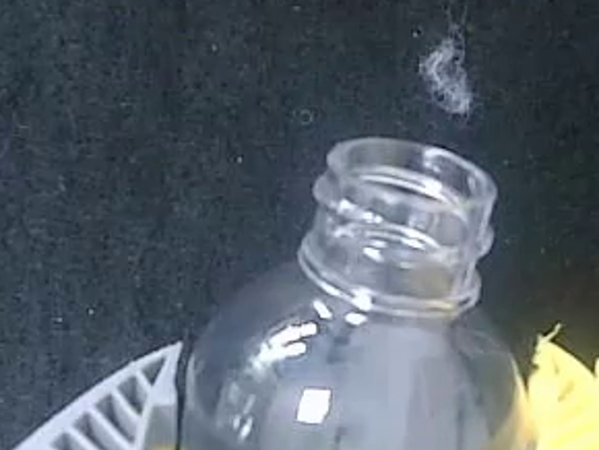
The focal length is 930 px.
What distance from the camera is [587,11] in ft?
0.583

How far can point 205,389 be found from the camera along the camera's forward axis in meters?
0.119

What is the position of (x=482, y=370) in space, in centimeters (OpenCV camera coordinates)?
(2.3, 1.8, 11.7)

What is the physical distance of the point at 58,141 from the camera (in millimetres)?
188

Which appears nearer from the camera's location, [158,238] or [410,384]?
[410,384]

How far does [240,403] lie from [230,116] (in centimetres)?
8.2

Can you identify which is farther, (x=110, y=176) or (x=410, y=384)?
(x=110, y=176)

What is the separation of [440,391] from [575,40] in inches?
3.65

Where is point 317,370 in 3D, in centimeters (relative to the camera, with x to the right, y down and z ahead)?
(0.2, 1.8, 11.3)

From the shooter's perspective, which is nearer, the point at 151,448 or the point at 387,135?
the point at 151,448

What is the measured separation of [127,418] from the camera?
115mm

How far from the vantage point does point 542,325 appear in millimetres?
175

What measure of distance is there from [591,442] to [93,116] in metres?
0.119

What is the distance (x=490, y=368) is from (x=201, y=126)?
89mm

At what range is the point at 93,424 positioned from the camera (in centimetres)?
11.3

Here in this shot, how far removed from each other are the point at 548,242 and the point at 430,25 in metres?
0.048

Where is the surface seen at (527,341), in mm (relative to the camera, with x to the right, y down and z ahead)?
(43, 22, 175)

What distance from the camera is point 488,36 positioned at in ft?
0.589

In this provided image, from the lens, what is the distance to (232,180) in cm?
18.4

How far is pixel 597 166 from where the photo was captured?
17.6 cm
